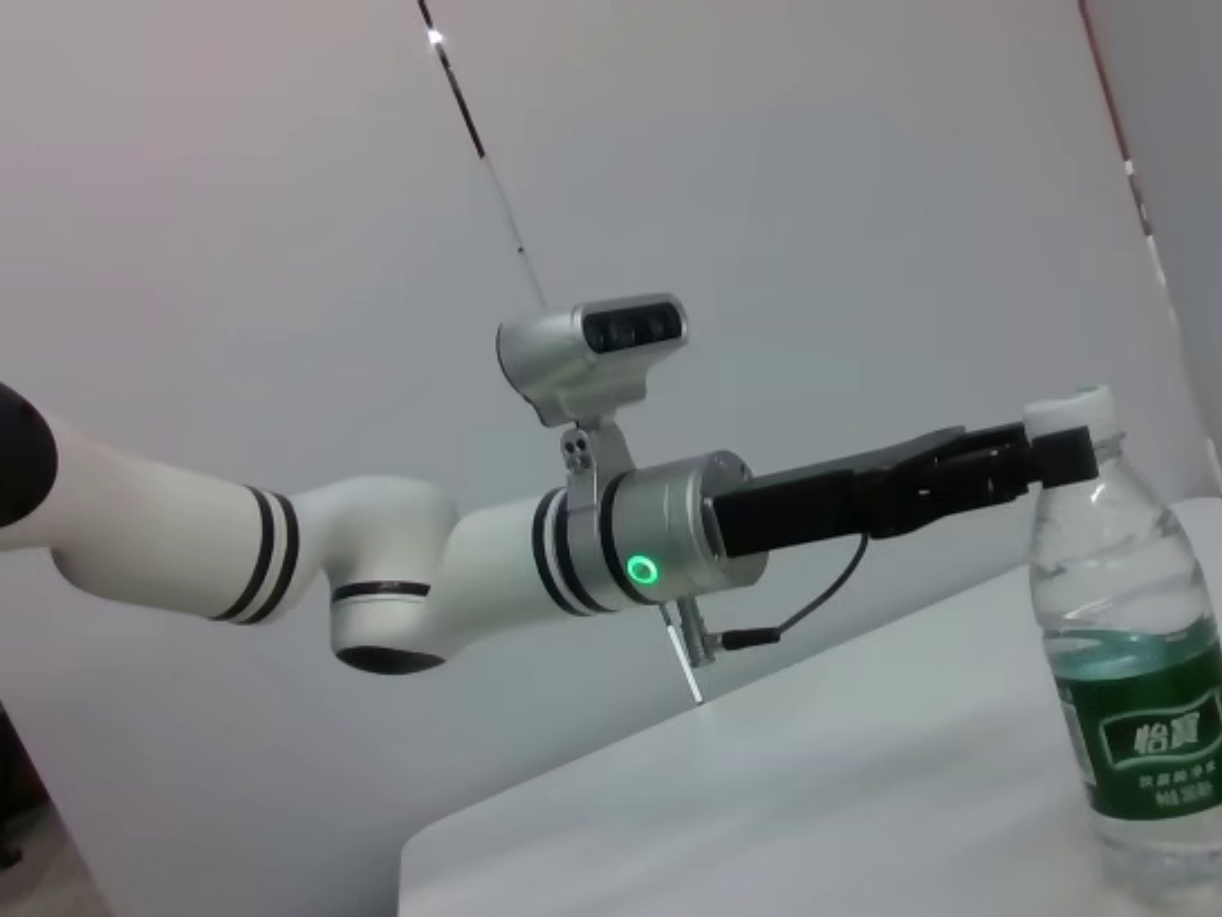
> The bottle width?
Looks like 58 millimetres.
> How long is the bottle, as best you can tell?
around 194 millimetres
> the depth at the bottle?
Looks like 481 millimetres.
